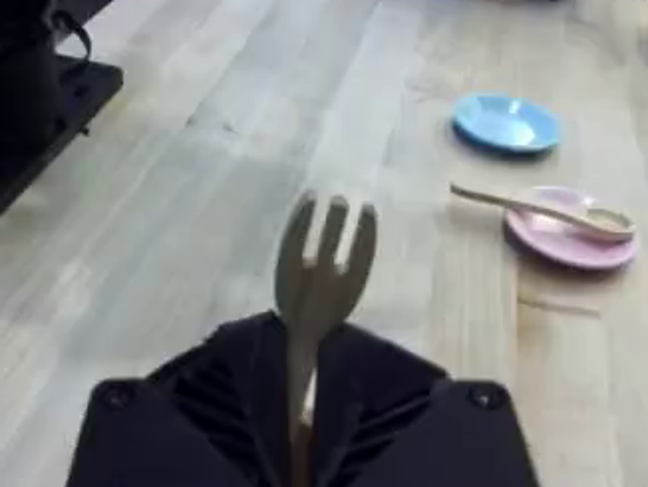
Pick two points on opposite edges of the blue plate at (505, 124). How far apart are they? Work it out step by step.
Real size ≈ 7.4 cm
Edges: (456, 111), (556, 136)
Size in pixels = sqrt((556 - 456)^2 + (136 - 111)^2) = 103 px
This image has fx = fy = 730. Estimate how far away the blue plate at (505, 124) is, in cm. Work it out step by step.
Depth = focal length * real size / size in pixels = 730 * 7.4 / 103 = 52.4 cm
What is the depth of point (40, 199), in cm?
41.9
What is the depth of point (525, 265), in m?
0.421
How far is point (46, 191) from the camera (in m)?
0.425
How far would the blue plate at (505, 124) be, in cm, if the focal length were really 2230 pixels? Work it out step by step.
Depth = focal length * real size / size in pixels = 2230 * 7.4 / 103 = 160.2 cm
